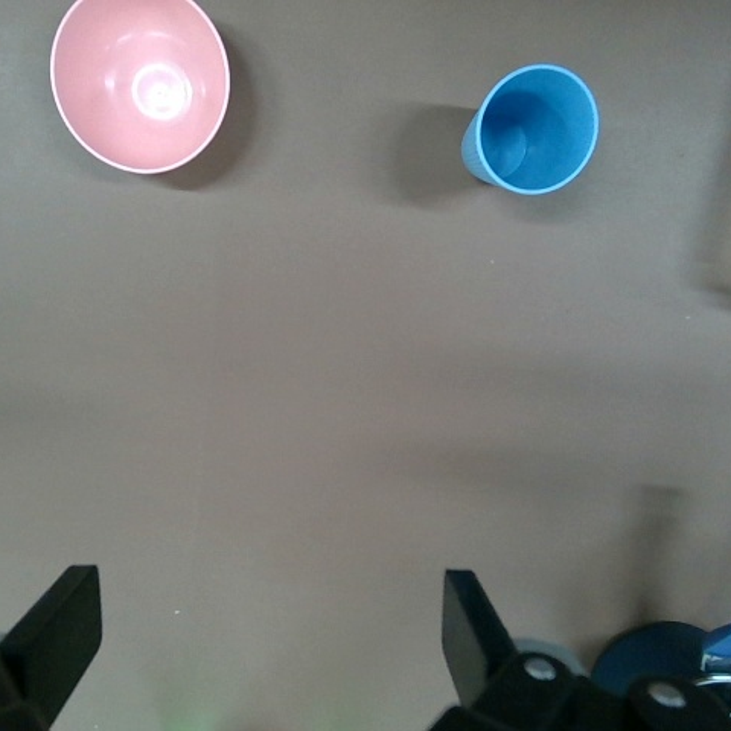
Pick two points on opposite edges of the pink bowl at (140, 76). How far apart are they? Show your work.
Physical size ≈ 13.3 cm
Edges: (52, 86), (229, 86)
Apparent size = 229 − 52 = 177 px
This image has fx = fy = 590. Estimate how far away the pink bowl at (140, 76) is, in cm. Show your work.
Depth = focal length × physical size / apparent size = 590 × 13.3 / 177 = 44.3 cm
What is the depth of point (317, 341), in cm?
54.3
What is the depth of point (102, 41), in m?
0.452
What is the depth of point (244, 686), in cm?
64.4
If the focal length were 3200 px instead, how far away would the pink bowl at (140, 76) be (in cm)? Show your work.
Depth = focal length × physical size / apparent size = 3200 × 13.3 / 177 = 240.5 cm
